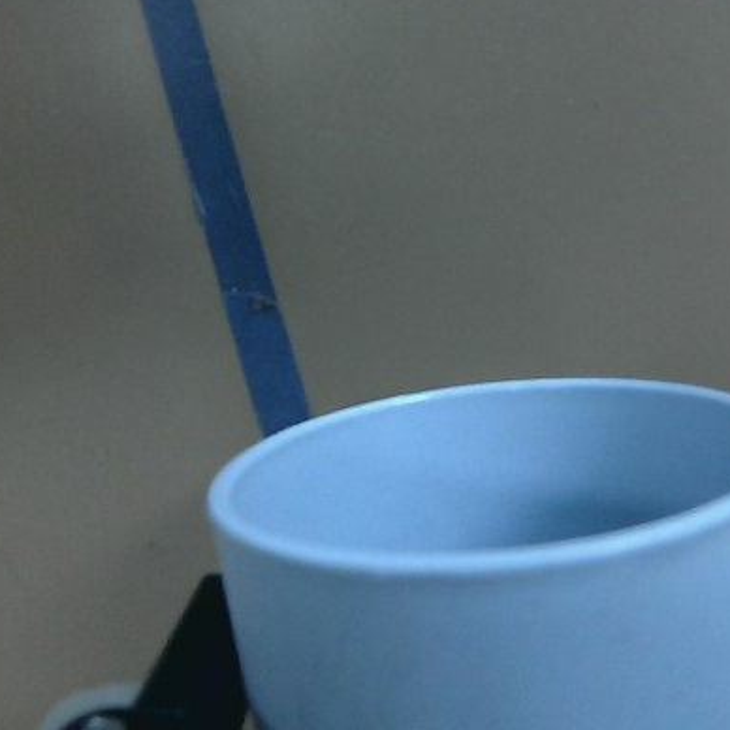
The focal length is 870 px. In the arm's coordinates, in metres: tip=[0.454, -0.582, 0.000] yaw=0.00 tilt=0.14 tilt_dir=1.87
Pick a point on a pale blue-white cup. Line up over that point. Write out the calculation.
Pale blue-white cup: at (520, 580)
Where the gripper would land: (494, 593)
Gap right in the picture ≈ 0.001 m
Gap up in the picture ≈ 0.023 m
Picture right, in the arm's axes = (cos(yaw), sin(yaw)) = (cos(0.00), sin(0.00)) = (1.000, 0.000)
Picture up, in the arm's axes = (-sin(yaw), cos(yaw)) = (0.000, 1.000)
Move = gap right × picture right + gap up × picture up = 0.001 × (1.000, 0.000) + 0.023 × (0.000, 1.000) = (0.001, 0.023) m
Goal = tip + move = (0.454, -0.582) + (0.001, 0.023) = (0.455, -0.559) m
Length of the move = √(0.001² + 0.023²) = 0.023 m
Lined up to begin with (within 0.02 m)? 0.023 ≥ 0.02, so no
